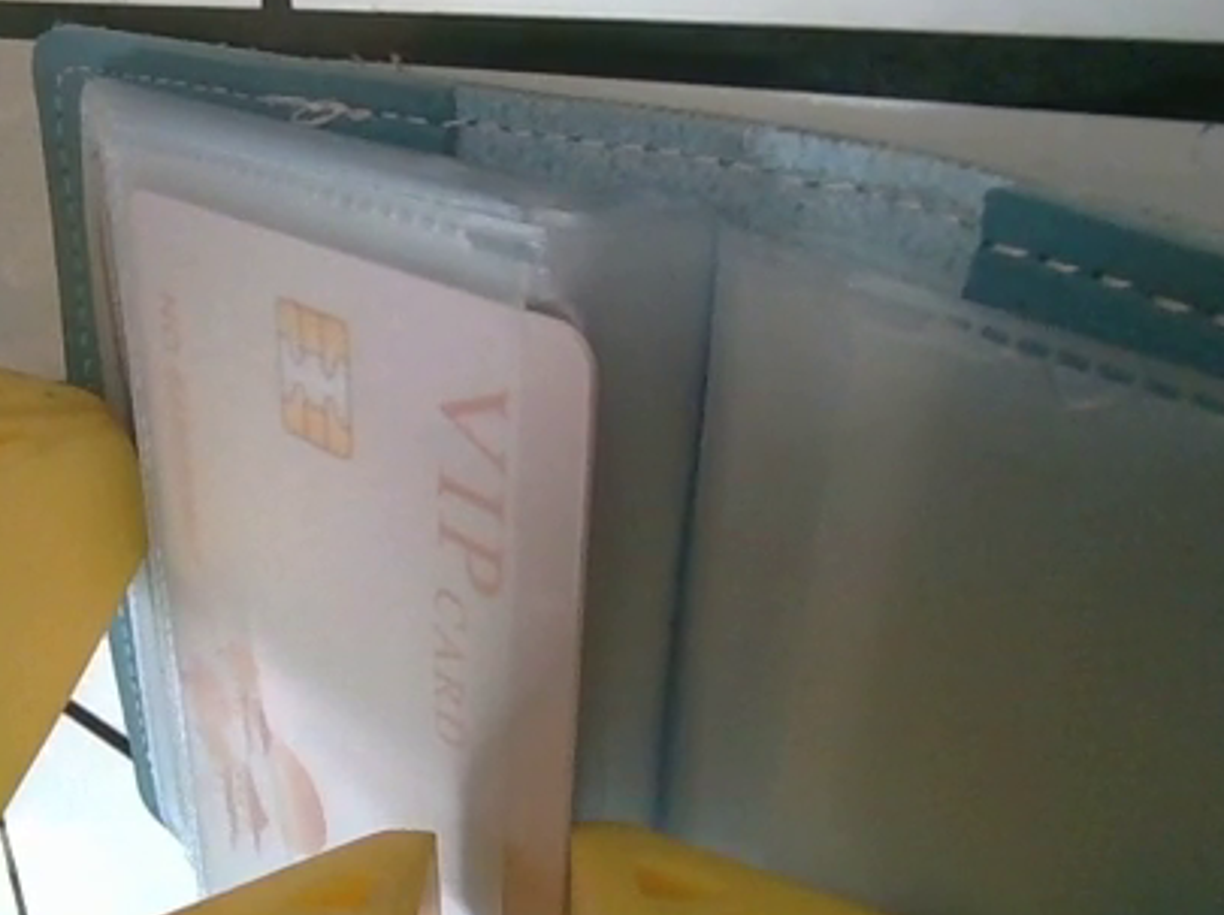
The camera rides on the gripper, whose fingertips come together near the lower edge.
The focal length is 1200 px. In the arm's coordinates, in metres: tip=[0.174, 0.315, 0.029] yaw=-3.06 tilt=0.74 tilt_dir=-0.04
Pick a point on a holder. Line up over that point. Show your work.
Holder: pixel (1020, 620)
Where the gripper would land: (499, 887)
Gap right in the picture: about 0.030 m
Gap up in the picture: about 0.029 m
Picture right, in the arm's axes = (cos(yaw), sin(yaw)) = (cos(-3.06), sin(-3.06)) = (-0.997, -0.082)
Picture up, in the arm's axes = (-sin(yaw), cos(yaw)) = (0.082, -0.997)
Move = gap right * picture right + gap up * picture up = 0.030 * (-0.997, -0.082) + 0.029 * (0.082, -0.997) = (-0.028, -0.031) m
New position = tip + move = (0.174, 0.315) + (-0.028, -0.031) = (0.146, 0.284) m
Length of the move = sqrt((-0.028)^2 + (-0.031)^2) = 0.042 m
Already lined up (within 0.02 m)? 0.042 >= 0.02, so no
